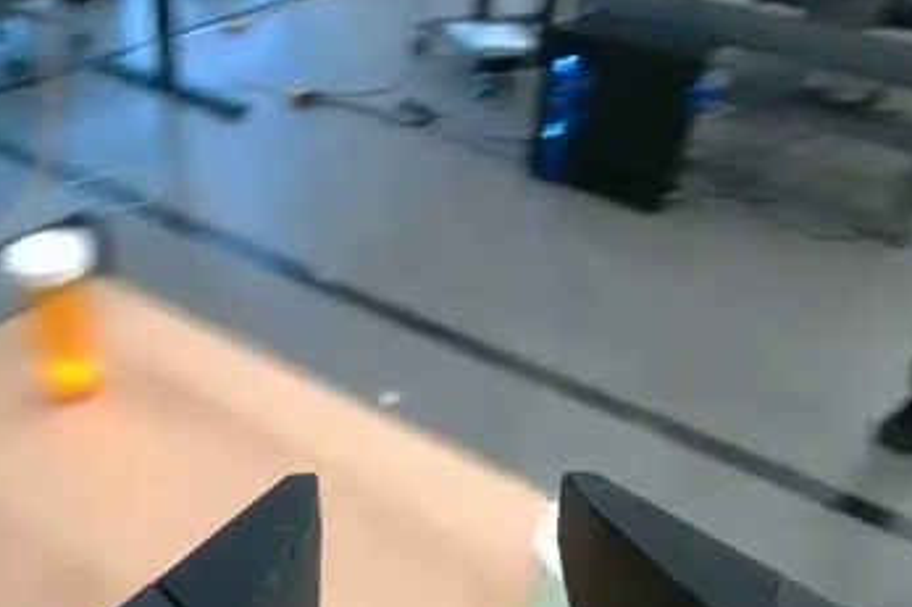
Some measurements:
<question>From the fingertips, how far forward (along the gripper axis) is the white cap at (51, 256) in meters? Reply in plain English.</question>
<answer>For the fingertips to be even with the white cap at (51, 256), the arm must advance 0.196m.</answer>
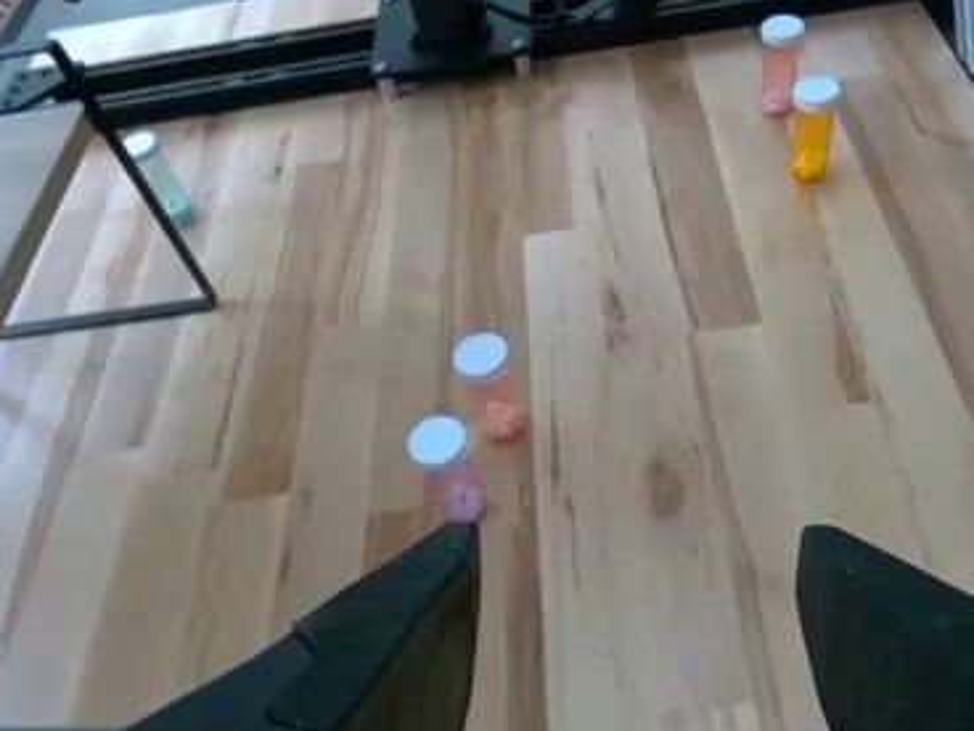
<question>From the fingertips, how far forward (along the gripper axis) is the white cap at (440, 446) in meters? Reply in plain English.</question>
<answer>For the fingertips to be even with the white cap at (440, 446), the arm must advance 0.257m.</answer>
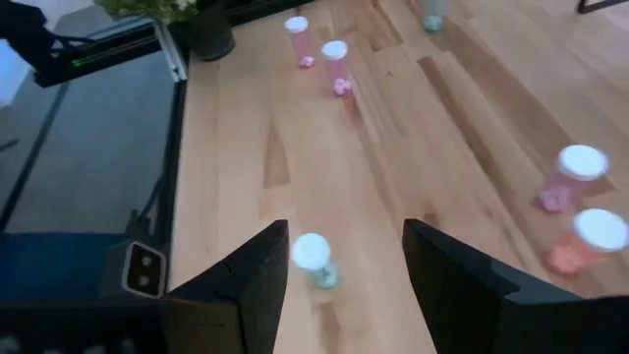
<question>From the fingertips, how far forward (along the gripper axis) is the pink bottle at (582, 161) in meters? Reply in plain English.</question>
<answer>For the fingertips to be even with the pink bottle at (582, 161), the arm must advance 0.112m.</answer>
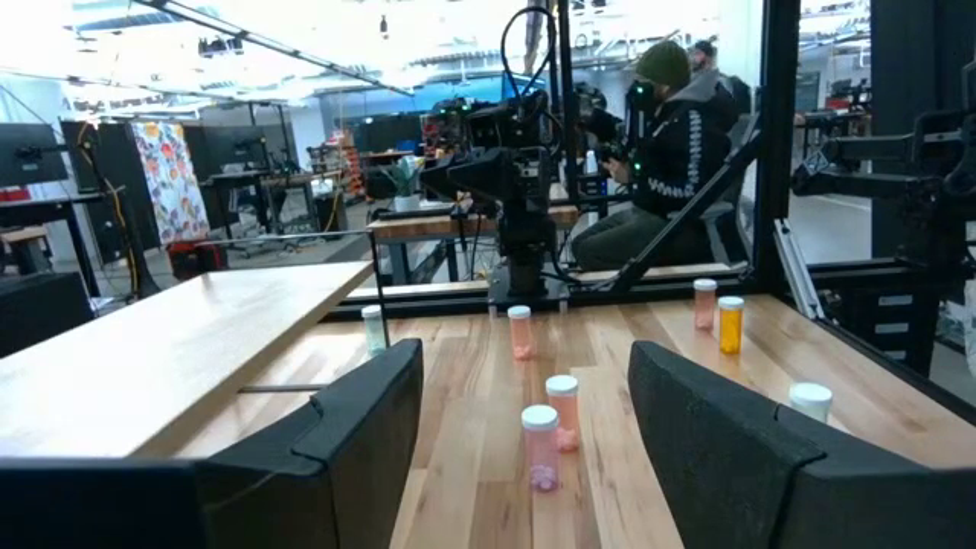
<question>From the fingertips, how far forward (along the gripper axis) is the pink medicine bottle at (540, 418) in meters? Reply in plain English.</question>
<answer>For the fingertips to be even with the pink medicine bottle at (540, 418), the arm must advance 0.207m.</answer>
